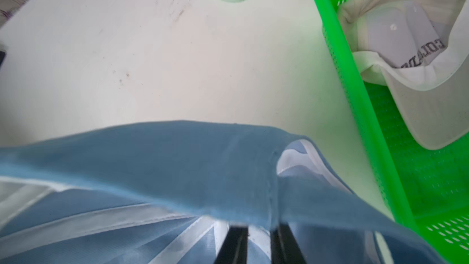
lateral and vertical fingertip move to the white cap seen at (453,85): 27 centimetres right, then 0 centimetres up
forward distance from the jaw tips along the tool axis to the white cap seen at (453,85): 19 centimetres
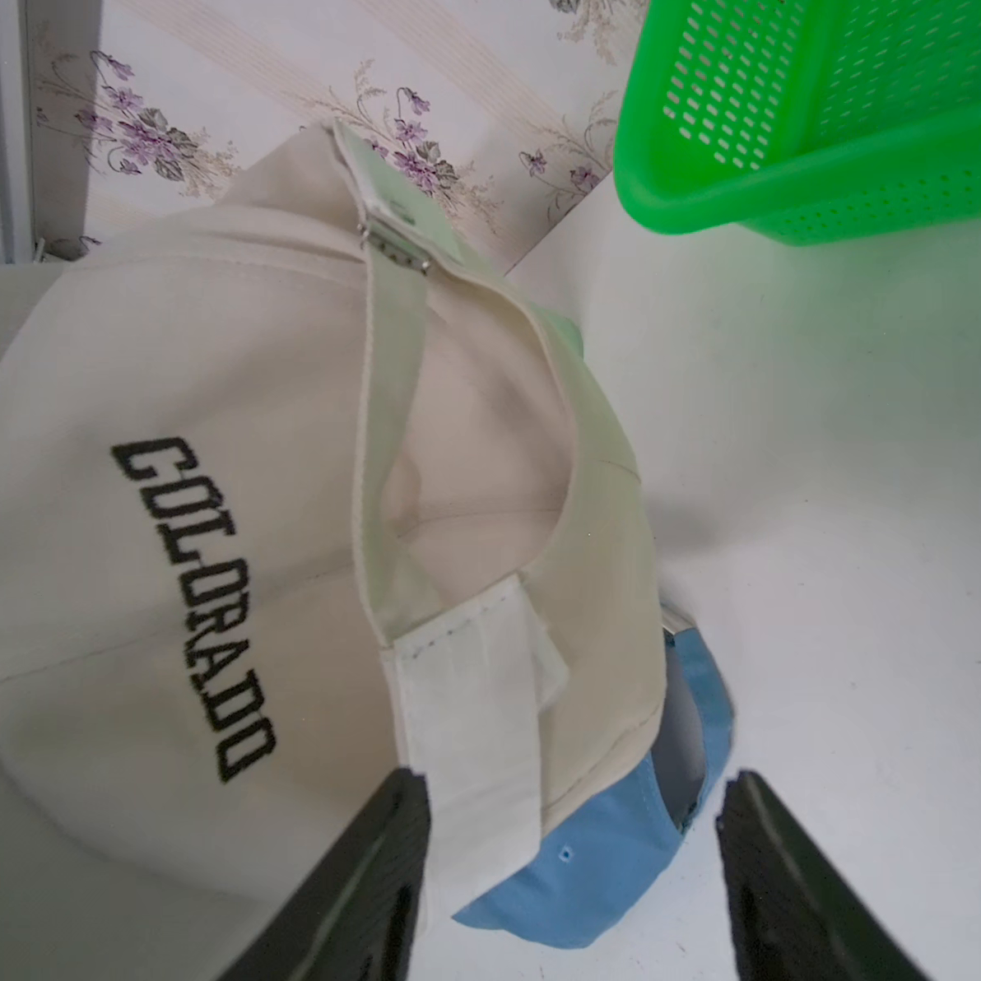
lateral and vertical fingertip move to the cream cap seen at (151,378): 10 centimetres left, then 5 centimetres up
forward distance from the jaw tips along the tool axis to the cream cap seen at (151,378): 7 centimetres
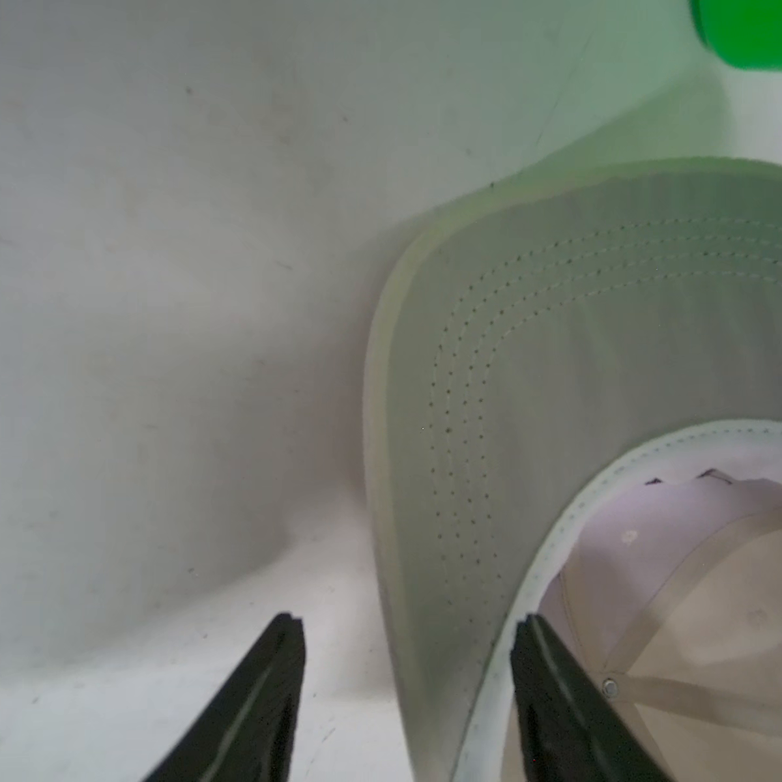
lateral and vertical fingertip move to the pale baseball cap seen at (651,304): 6 centimetres right, then 6 centimetres up
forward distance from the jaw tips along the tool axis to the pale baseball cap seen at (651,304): 4 centimetres
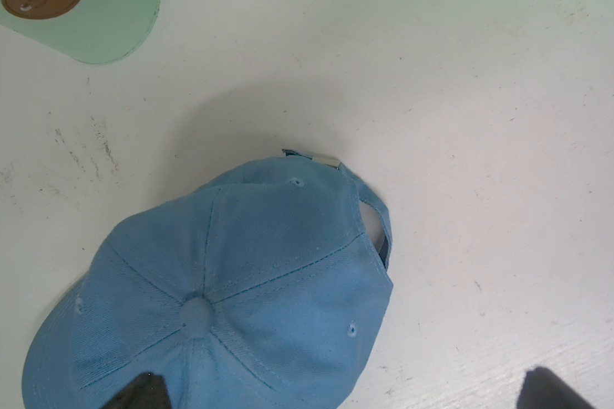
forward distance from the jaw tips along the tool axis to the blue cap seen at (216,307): 7 centimetres
